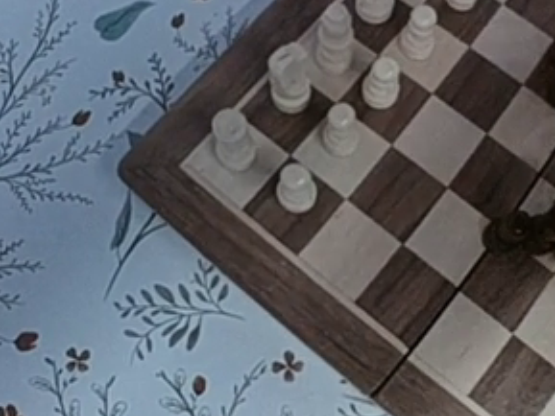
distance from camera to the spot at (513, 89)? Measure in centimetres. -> 27.5
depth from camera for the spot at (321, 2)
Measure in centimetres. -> 29.0
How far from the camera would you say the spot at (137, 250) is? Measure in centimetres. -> 29.0
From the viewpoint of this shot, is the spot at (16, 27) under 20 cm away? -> no
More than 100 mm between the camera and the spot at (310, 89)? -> yes
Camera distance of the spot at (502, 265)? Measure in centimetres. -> 25.6
